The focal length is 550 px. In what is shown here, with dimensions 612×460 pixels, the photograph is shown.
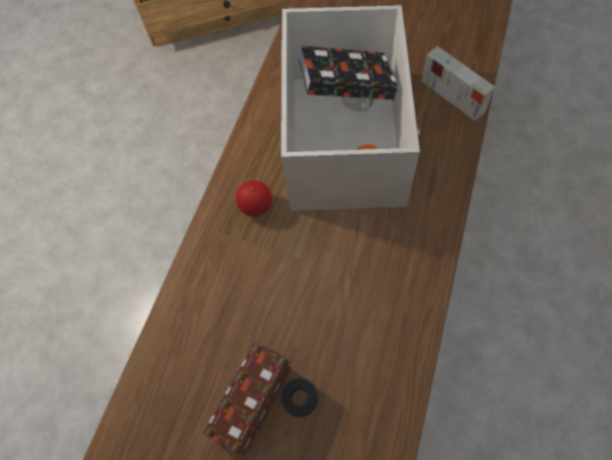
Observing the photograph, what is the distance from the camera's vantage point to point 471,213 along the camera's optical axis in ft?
6.236

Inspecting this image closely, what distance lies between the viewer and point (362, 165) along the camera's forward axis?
1.057m

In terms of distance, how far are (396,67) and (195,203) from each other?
0.997 metres

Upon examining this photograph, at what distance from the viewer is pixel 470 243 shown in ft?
6.080

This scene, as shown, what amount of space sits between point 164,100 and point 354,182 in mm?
1325

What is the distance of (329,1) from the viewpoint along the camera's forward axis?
1.500 m

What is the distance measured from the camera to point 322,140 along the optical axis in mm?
1299

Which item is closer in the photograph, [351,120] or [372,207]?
[372,207]

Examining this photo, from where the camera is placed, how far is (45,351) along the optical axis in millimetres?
1779

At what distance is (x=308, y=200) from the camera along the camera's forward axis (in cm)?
118.3

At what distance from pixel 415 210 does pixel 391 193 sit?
8.6 centimetres

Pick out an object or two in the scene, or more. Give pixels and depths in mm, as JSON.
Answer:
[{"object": "book", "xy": [347, 73], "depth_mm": 1143}, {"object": "box", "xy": [456, 83], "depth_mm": 1263}]

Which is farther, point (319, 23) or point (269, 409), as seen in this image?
point (319, 23)

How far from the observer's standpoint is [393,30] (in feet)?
4.043

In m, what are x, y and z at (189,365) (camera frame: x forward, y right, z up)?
(1.090, -0.228, -0.266)

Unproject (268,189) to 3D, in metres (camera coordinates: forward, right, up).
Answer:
(1.187, -0.080, 0.087)

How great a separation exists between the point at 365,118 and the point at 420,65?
0.223m
